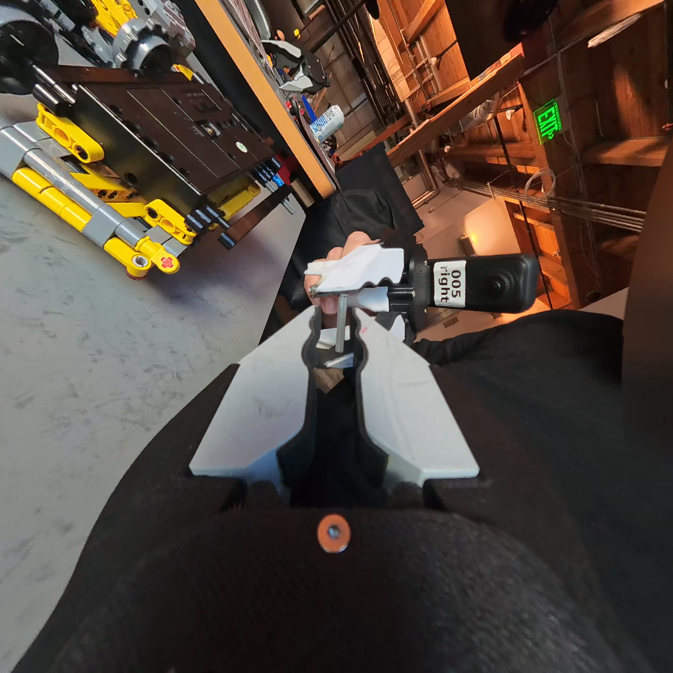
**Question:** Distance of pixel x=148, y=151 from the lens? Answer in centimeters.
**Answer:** It's about 12.5 centimeters away.

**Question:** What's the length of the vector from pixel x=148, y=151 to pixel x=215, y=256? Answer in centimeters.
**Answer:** About 9.4 centimeters apart.

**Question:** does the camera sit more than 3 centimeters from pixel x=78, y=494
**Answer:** Yes

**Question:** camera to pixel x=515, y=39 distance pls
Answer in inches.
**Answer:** Maybe 111.2 inches.

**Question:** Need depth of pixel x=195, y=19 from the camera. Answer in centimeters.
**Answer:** It's about 48.5 centimeters away.

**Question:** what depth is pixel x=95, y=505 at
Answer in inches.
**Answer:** It's roughly 3.4 inches from the lens.

